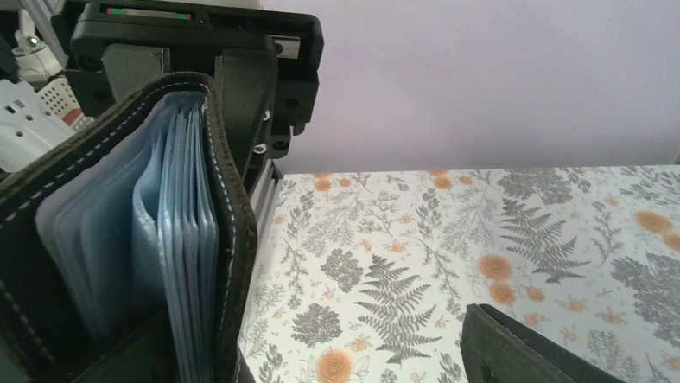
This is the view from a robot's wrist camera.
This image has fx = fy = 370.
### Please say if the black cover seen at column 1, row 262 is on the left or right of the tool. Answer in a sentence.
For alignment with the black cover seen at column 1, row 262, the direction of travel is left.

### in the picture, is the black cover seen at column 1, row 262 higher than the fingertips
Yes.

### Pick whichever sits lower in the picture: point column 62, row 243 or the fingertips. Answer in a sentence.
In the picture, the fingertips appear lower than point column 62, row 243.

